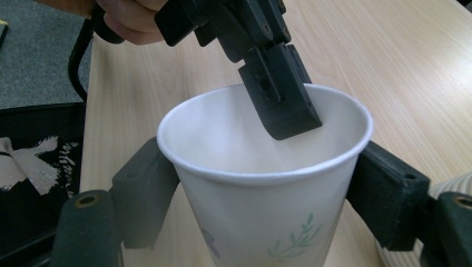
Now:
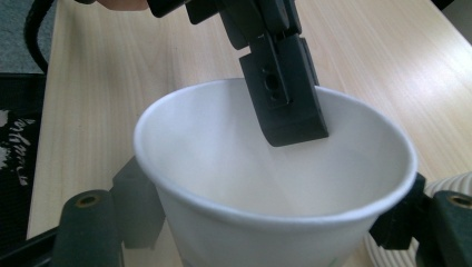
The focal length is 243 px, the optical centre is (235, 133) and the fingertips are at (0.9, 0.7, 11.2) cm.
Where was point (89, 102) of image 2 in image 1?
[119, 126]
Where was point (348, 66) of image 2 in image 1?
[358, 72]
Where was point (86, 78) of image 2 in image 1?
[116, 105]
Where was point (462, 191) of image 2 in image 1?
[469, 193]
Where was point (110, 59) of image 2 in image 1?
[135, 87]
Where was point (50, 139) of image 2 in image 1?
[90, 159]
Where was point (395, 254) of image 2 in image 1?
[404, 256]
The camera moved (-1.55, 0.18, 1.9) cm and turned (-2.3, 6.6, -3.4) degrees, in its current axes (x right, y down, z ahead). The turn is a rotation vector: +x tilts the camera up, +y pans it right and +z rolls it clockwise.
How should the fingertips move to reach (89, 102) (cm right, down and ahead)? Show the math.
Same point in image 1: (119, 126)
Lens distortion: small
Without the rotation = (119, 126) rotated by (2.3, -6.6, 3.4) degrees = (83, 107)
Parallax in x = 83 − 89 = -6 px, too small to triangulate
Depth by eye ≈ 17.5 cm
Right of the camera = (x − centre x) × depth / focal length = (89 − 235) × 17.5 / 243 = -10.5 cm
Down from the camera = (y − centre y) × depth / focal length = (102 − 133) × 17.5 / 243 = -2.2 cm
Offset = (right, down, depth) − fingertips = (-10.5, -2.2, 17.5) − (0.9, 0.7, 11.2) = (-11.4, -2.9, 6.3) cm
Between the fingers? no
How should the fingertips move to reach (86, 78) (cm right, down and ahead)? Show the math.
Same point in image 1: (116, 105)
Lens distortion: small
Without the rotation = (116, 105) rotated by (2.3, -6.6, 3.4) degrees = (81, 84)
Parallax in y = 84 − 78 = 6 px, too small to triangulate
Depth by eye ≈ 18.4 cm
Right of the camera = (x − centre x) × depth / focal length = (86 − 235) × 18.4 / 243 = -11.3 cm
Down from the camera = (y − centre y) × depth / focal length = (78 − 133) × 18.4 / 243 = -4.2 cm
Offset = (right, down, depth) − fingertips = (-11.3, -4.2, 18.4) − (0.9, 0.7, 11.2) = (-12.2, -4.9, 7.2) cm
Between the fingers? no
